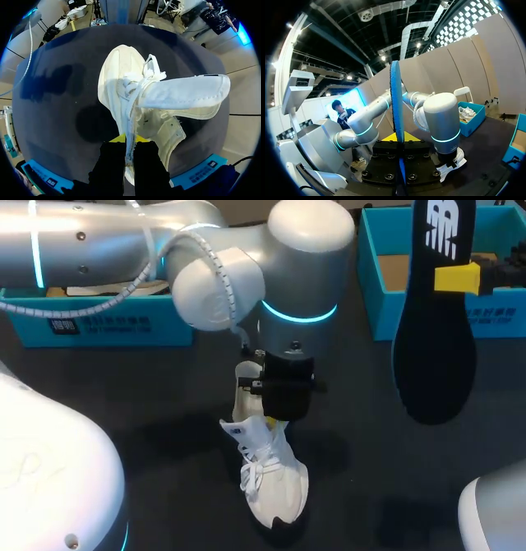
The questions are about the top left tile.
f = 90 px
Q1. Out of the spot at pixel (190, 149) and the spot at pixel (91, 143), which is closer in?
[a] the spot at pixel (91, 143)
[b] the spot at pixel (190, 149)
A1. [a]

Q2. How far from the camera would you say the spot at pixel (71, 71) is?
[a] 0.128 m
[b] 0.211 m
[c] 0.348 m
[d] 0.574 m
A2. [b]

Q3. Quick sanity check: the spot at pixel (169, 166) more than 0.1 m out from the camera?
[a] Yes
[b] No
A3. [a]

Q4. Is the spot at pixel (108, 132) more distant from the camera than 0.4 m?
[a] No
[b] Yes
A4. [a]

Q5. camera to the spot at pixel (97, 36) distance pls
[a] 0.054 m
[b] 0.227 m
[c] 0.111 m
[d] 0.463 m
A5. [b]

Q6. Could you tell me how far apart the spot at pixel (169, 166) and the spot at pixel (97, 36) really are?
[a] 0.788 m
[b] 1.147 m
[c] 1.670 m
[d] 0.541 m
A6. [d]

